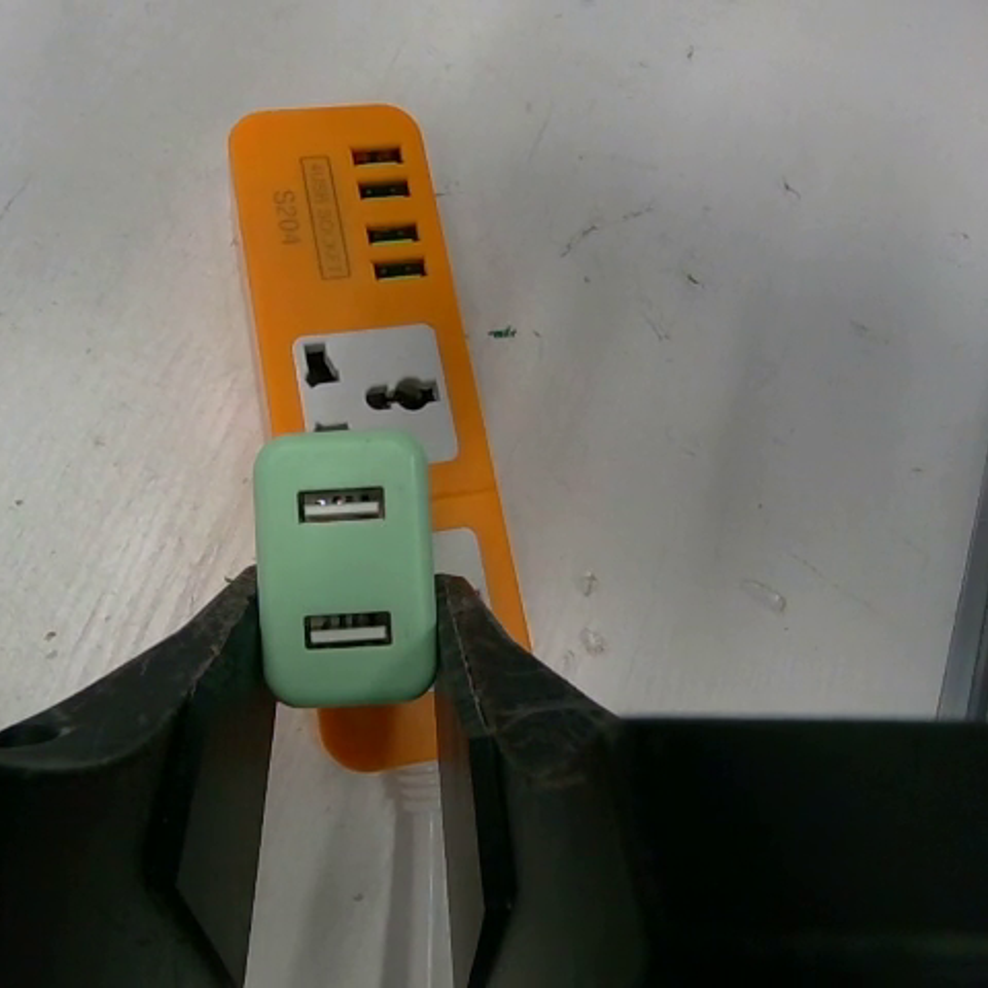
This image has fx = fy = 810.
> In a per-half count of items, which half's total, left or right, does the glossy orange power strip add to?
left
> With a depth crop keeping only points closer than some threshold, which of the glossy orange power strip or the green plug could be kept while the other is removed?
the green plug
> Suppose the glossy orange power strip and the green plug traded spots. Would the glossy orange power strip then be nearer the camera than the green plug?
yes
